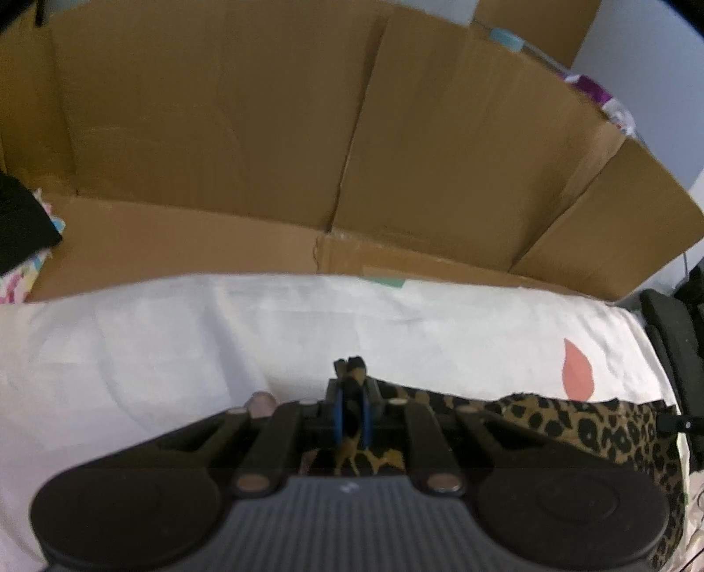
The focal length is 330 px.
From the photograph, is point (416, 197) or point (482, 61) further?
point (416, 197)

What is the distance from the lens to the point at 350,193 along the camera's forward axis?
0.253 m

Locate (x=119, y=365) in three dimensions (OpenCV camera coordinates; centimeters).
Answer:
(-12.7, 3.3, 14.4)

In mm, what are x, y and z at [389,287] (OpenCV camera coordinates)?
(28, -13, 235)

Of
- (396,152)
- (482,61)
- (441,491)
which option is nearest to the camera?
(441,491)

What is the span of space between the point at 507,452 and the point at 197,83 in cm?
27.6

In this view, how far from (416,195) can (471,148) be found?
61mm

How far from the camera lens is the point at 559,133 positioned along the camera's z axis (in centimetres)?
19.2

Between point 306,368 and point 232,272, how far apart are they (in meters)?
0.099

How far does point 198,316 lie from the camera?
0.175 metres

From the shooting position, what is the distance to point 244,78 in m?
0.182

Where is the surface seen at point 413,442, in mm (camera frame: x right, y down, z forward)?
(14, 31, 69)

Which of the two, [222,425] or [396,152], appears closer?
[222,425]

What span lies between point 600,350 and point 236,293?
13.22 inches

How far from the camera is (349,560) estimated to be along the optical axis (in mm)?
36

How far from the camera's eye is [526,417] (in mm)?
144

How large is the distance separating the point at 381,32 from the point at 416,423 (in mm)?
216

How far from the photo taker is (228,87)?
0.616 feet

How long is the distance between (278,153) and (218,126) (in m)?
0.056

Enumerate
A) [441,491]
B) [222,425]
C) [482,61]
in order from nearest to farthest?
1. [441,491]
2. [222,425]
3. [482,61]

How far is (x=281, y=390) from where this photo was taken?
0.543 ft

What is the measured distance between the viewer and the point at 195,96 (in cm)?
19.1

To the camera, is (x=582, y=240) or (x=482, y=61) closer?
(x=482, y=61)
